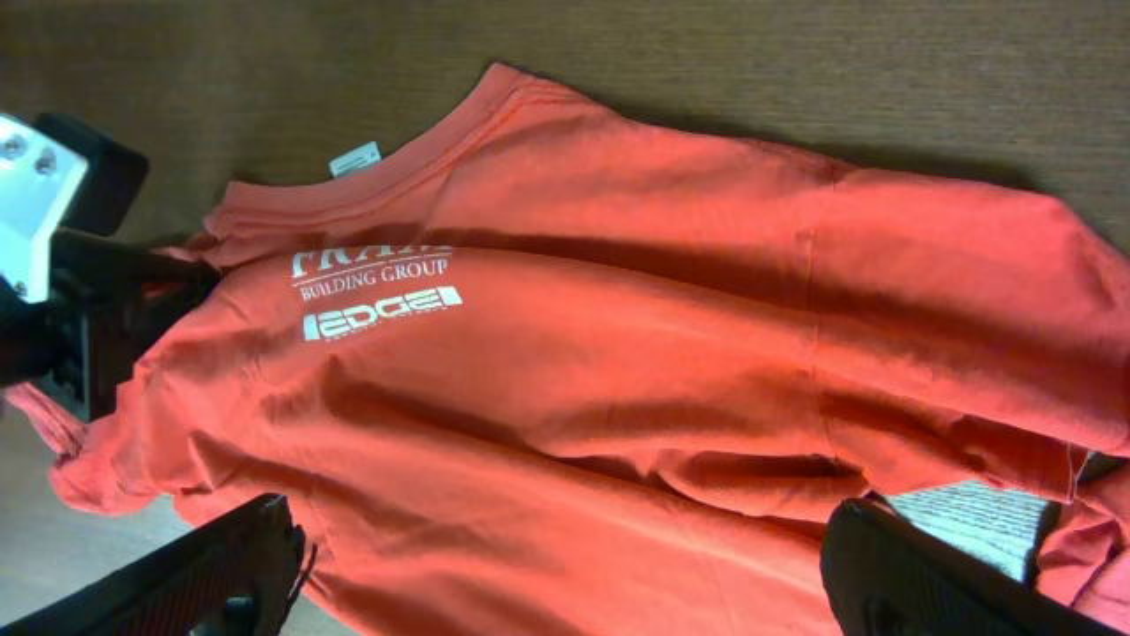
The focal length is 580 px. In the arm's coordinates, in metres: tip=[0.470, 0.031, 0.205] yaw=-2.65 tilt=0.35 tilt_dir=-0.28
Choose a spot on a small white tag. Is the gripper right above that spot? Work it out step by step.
Small white tag: pixel (359, 158)
Where the gripper would land: (664, 311)
Error right in the picture ≈ -0.173 m
Error up in the picture ≈ 0.079 m
Picture right, in the arm's axes = (cos(yaw), sin(yaw)) = (cos(-2.65), sin(-2.65)) = (-0.882, -0.472)
Picture up, in the arm's axes = (-sin(yaw), cos(yaw)) = (0.472, -0.882)
Move = error right × picture right + error up × picture up = -0.173 × (-0.882, -0.472) + 0.079 × (0.472, -0.882) = (0.190, 0.012) m
New position = tip + move = (0.470, 0.031) + (0.190, 0.012) = (0.660, 0.043) m
Length of the move = √(0.190² + 0.012²) = 0.190 m
Lined up (within 0.02 m)? 0.190 ≥ 0.02, so no
